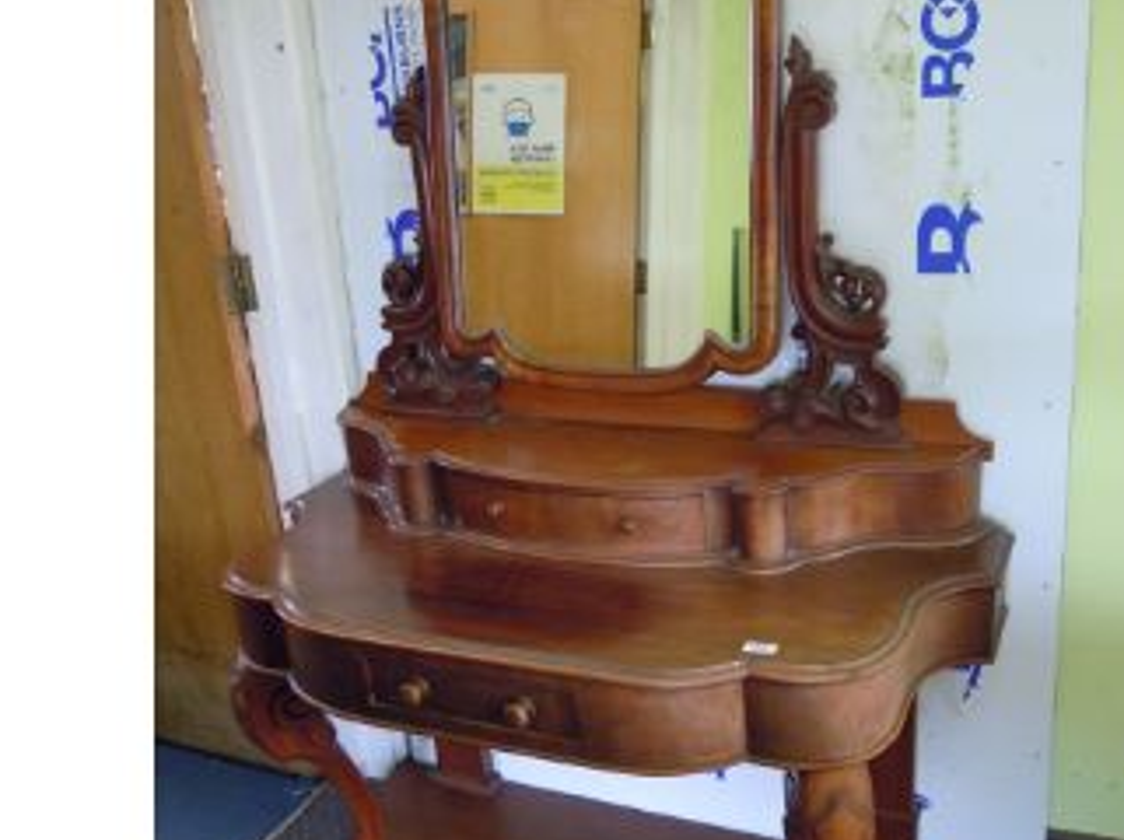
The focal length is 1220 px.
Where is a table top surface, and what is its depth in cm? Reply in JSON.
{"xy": [607, 603], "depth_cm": 164.5}
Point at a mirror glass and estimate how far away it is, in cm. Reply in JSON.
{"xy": [604, 141], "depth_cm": 184.5}
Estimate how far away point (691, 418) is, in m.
1.881
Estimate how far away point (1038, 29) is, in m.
1.640
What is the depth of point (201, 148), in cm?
213.6
